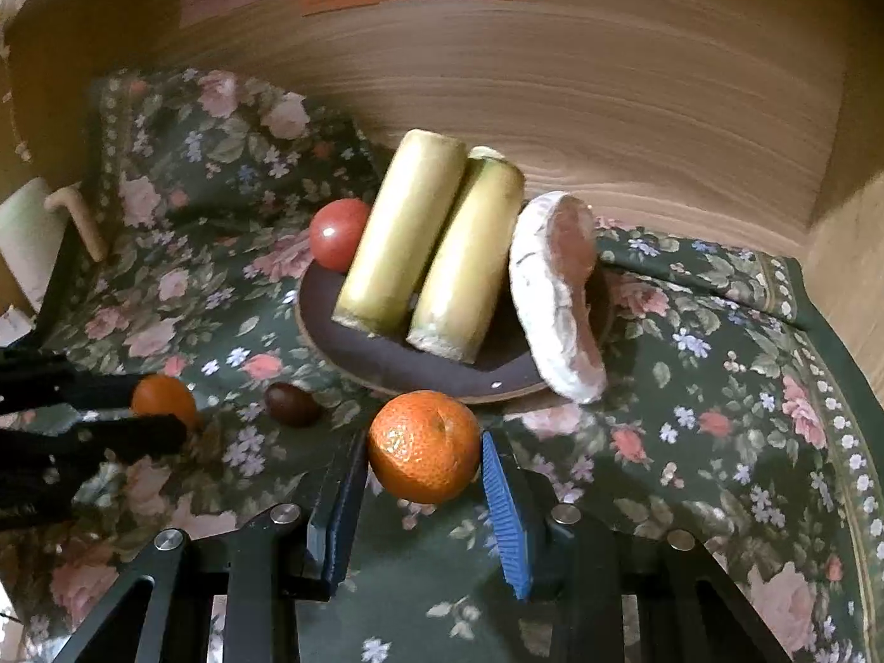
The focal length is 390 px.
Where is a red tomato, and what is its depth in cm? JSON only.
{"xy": [338, 234], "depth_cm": 22.6}
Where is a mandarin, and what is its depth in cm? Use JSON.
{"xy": [423, 447], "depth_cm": 10.9}
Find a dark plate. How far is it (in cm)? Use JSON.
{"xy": [407, 369], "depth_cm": 19.7}
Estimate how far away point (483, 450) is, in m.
0.114
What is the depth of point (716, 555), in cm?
11.4
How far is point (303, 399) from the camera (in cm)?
18.5
